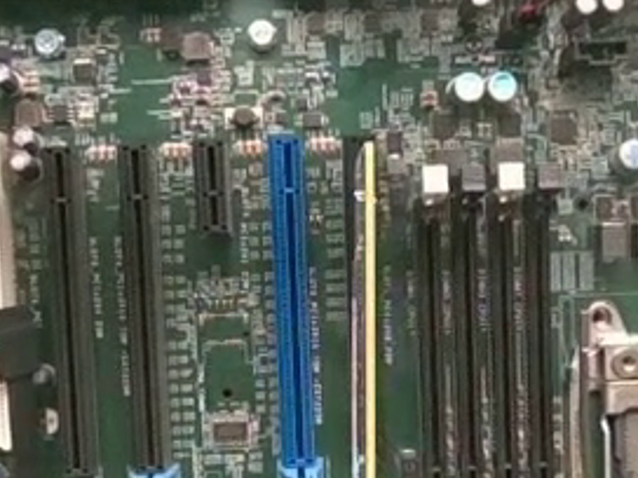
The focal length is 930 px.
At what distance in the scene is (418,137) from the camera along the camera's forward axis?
26.5 centimetres

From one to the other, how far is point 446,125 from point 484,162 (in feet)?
0.049

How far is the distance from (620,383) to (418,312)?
6.0 centimetres

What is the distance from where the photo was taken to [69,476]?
25.8cm

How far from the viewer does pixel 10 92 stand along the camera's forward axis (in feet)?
0.855

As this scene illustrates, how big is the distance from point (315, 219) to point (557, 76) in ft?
0.261

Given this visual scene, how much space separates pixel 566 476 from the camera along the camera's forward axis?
10.31 inches

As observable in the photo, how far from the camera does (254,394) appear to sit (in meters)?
0.261

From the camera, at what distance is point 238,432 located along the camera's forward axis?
0.259 m

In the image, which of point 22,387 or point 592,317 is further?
point 592,317

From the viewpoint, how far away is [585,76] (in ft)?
0.876

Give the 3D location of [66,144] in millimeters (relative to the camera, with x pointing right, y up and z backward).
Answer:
(-70, 26, -261)

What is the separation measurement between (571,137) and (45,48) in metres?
0.149

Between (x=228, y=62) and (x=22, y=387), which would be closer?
(x=22, y=387)

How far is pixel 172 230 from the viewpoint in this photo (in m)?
0.262

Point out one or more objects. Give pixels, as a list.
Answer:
- ram [369, 392]

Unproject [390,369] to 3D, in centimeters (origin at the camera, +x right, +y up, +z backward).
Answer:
(2.0, -3.7, -26.2)
